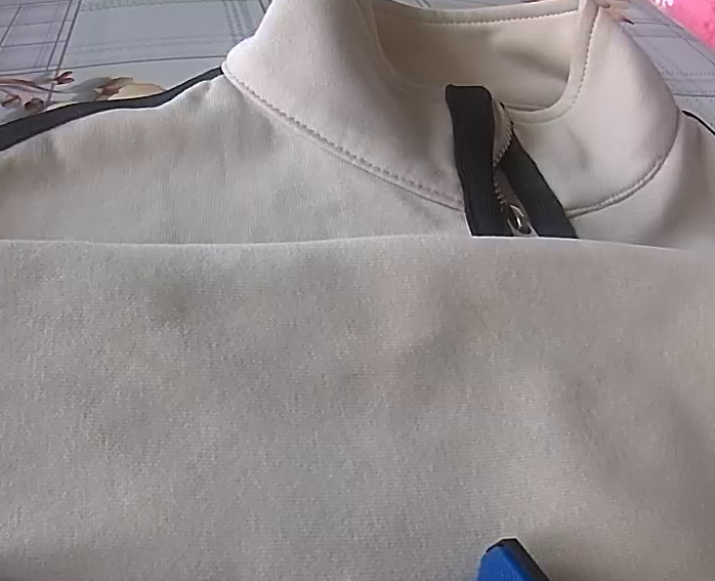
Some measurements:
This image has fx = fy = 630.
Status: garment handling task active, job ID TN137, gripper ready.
Checking: how far is the cream sweatshirt located at 241,422 from my camera right now in cm? No need to be exact. Number only.
12
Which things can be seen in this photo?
In view are a cream garment with a collar and black-edged zip, a patterned surface beneath it, a bit of something pink in a corner, and a blue and black tip at the bottom edge.
So how far away from us is the black zipper located at 512,176 in this picture in cm? No need to be exact. Number only.
20
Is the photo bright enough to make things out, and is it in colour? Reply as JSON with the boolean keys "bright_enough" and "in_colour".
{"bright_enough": true, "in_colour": true}
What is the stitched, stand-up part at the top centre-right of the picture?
It is the collar of a cream-coloured garment.
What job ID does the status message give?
The job ID is TN137.
